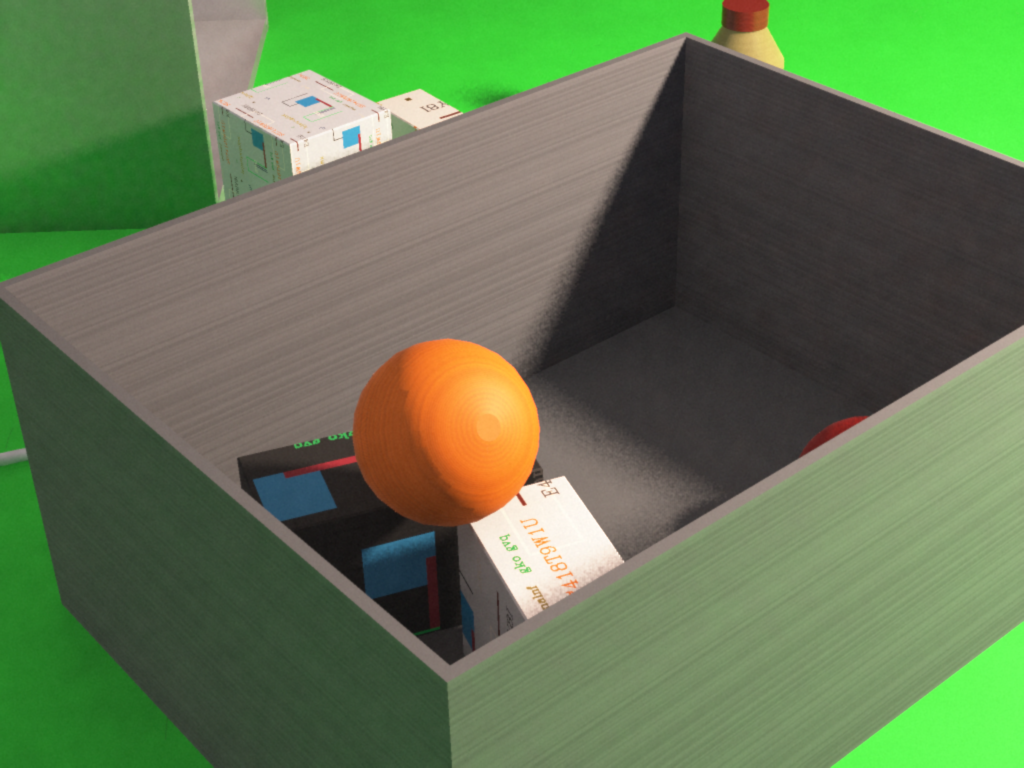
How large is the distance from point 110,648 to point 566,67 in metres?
0.69

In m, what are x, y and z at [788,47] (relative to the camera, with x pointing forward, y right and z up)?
(1.281, 0.220, 0.267)

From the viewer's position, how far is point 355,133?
0.90m

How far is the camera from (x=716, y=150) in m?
0.87

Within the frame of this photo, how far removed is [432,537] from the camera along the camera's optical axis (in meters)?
0.69

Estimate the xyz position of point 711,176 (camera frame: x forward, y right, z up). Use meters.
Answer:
(0.884, 0.109, 0.114)

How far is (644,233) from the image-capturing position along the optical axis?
2.965ft

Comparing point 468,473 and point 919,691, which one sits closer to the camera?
point 468,473

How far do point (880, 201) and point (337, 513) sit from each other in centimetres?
31.8

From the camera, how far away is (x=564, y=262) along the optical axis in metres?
0.87

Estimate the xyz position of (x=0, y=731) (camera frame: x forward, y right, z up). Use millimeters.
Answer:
(681, -216, -147)

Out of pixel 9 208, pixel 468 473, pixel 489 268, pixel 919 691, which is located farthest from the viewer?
pixel 9 208

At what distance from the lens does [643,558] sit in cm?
50.3

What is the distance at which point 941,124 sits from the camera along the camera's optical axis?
1.16 metres

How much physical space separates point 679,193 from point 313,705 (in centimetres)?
45.1

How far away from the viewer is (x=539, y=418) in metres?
0.86

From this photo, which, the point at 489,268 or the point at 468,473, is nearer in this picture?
the point at 468,473

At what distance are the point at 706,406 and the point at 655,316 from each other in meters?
0.10

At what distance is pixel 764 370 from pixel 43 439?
0.40m

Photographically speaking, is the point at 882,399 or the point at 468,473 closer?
the point at 468,473

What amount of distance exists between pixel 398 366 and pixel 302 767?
154mm

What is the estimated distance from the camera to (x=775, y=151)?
0.84 meters

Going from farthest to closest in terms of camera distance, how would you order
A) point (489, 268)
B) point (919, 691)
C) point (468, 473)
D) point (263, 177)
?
point (263, 177) → point (489, 268) → point (919, 691) → point (468, 473)
